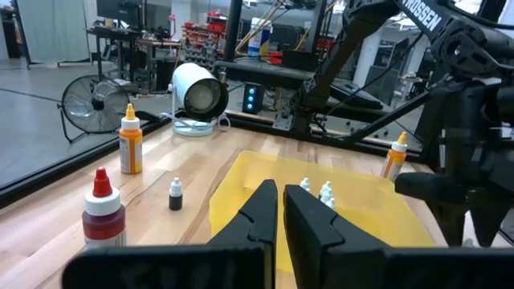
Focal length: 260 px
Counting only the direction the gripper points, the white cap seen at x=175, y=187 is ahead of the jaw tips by 25 centimeters.
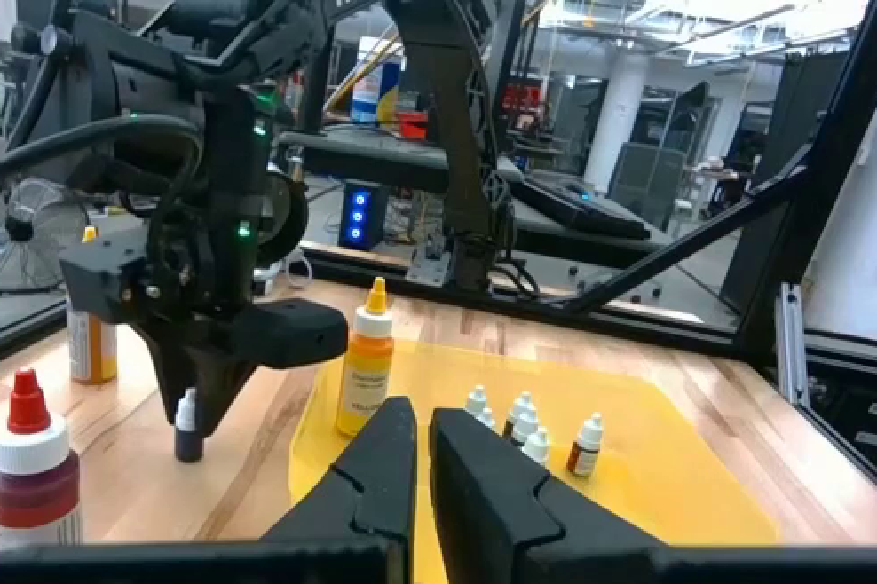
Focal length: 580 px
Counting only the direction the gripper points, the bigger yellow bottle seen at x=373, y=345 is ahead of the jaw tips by 26 centimeters.
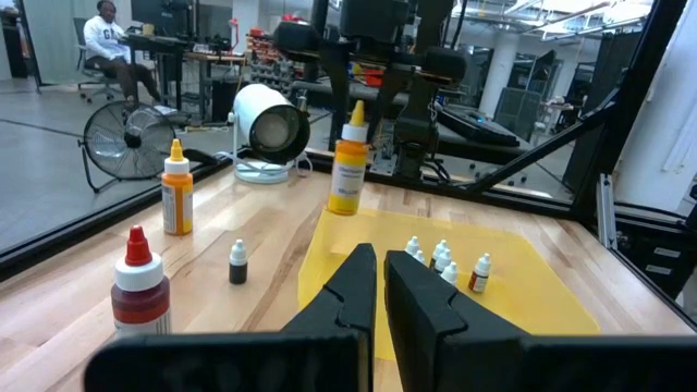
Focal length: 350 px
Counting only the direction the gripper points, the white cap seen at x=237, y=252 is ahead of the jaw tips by 25 centimeters.
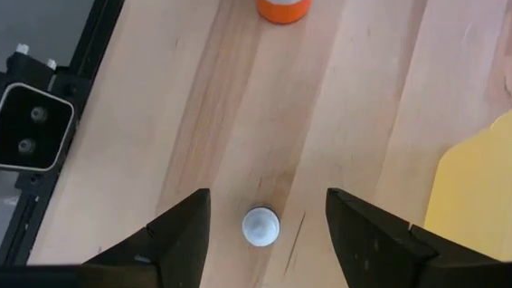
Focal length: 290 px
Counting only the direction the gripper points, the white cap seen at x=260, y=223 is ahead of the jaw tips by 2 centimeters.
